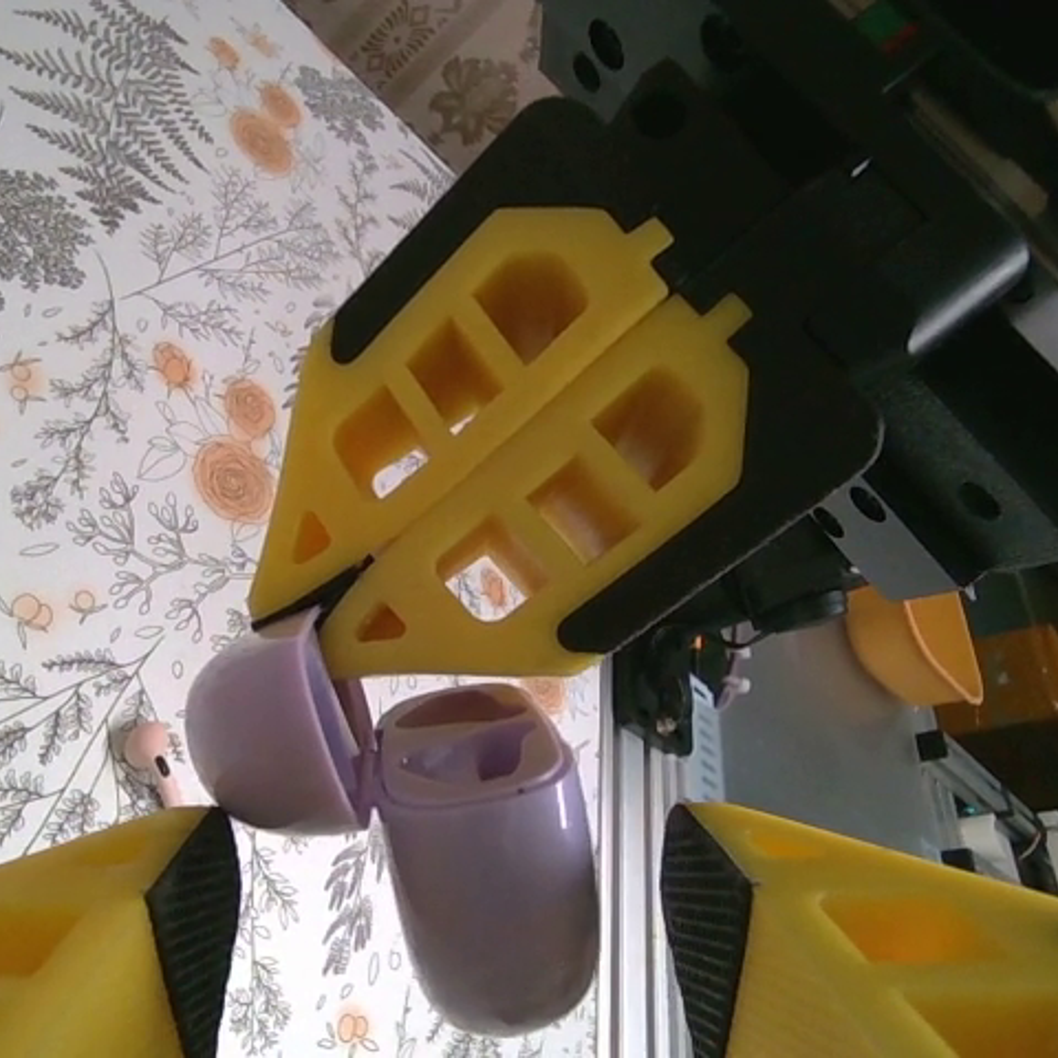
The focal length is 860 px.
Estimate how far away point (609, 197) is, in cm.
9.0
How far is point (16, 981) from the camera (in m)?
0.060
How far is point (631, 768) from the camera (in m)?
0.496
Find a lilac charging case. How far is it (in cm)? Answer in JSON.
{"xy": [468, 776], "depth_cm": 8.6}
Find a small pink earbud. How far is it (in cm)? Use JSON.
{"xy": [146, 748], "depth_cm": 29.0}
